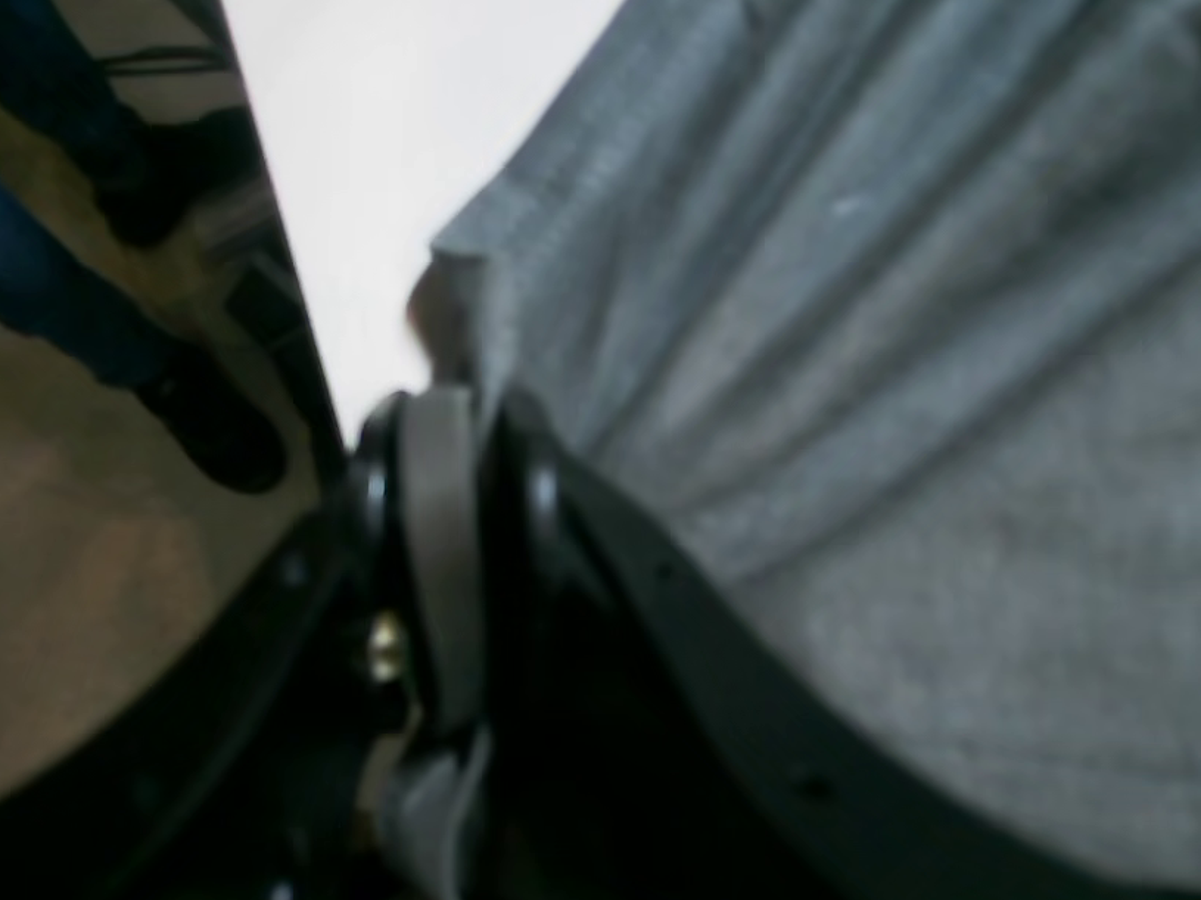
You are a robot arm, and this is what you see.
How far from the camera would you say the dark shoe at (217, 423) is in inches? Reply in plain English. Roughly 36.8 inches from the viewpoint.
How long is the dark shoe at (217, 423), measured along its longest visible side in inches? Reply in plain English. Roughly 6.7 inches at its longest.
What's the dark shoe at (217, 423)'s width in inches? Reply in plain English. Approximately 3.6 inches.
